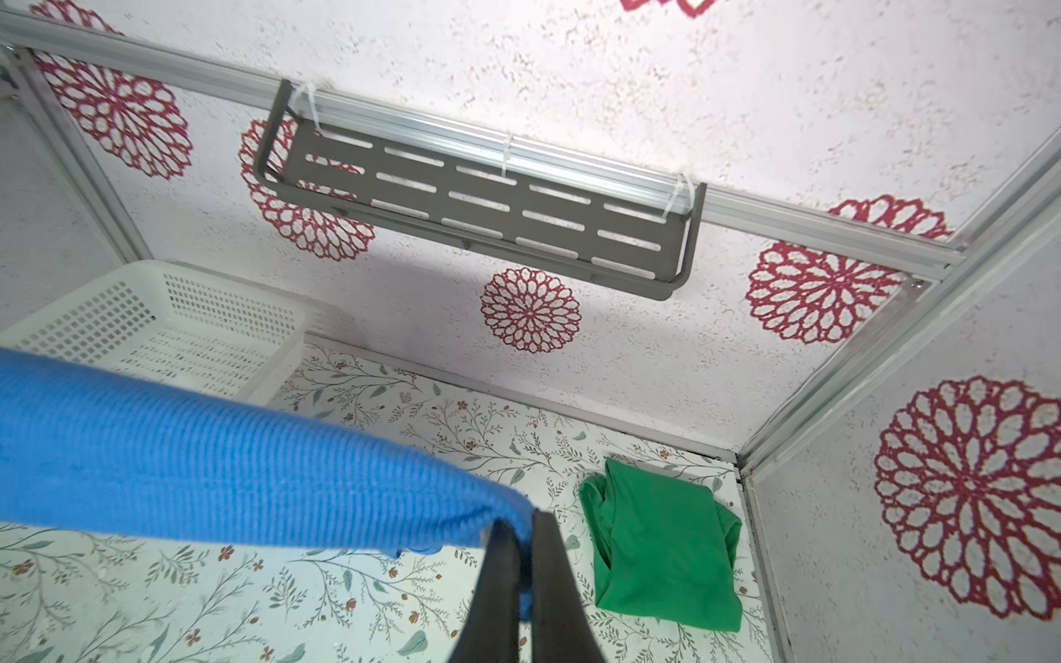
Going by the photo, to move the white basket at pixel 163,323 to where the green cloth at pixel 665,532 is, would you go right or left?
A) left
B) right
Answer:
B) right
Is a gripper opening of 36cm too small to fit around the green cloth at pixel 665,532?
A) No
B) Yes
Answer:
A) No
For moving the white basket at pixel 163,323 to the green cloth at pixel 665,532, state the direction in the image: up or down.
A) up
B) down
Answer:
B) down
